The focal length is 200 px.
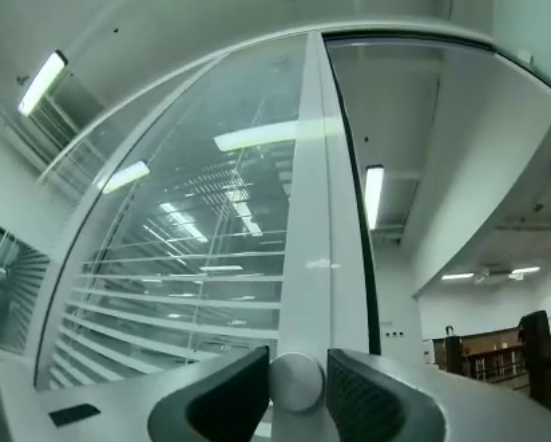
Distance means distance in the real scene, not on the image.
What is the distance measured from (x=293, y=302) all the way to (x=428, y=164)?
317.5 cm

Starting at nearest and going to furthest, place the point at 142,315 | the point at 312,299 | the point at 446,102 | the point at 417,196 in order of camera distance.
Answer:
the point at 312,299 → the point at 142,315 → the point at 446,102 → the point at 417,196

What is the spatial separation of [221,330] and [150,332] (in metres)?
0.075

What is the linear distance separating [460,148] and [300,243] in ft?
8.202

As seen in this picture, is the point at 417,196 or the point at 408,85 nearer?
the point at 408,85

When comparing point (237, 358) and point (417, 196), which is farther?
point (417, 196)

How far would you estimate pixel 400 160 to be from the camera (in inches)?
98.10

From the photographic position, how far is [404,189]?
2798mm

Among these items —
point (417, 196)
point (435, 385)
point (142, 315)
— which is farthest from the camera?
point (417, 196)

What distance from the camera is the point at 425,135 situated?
7.105 feet

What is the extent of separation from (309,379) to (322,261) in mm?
76

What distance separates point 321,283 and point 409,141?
9.711 feet

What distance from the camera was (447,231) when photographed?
1.979 metres

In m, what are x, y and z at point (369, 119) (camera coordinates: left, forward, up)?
(-1.106, 2.197, 1.252)

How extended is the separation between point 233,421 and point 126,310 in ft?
0.614

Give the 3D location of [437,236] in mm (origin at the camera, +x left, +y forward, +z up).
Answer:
(-2167, 2210, -151)

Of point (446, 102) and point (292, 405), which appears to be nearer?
point (292, 405)

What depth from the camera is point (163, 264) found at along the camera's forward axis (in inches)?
7.96

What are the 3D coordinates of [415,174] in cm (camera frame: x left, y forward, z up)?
(-205.7, 260.5, 74.5)

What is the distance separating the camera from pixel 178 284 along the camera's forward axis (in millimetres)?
181

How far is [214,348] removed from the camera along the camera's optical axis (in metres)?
0.142

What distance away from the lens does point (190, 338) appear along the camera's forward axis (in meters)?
0.147

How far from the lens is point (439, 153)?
79.50 inches
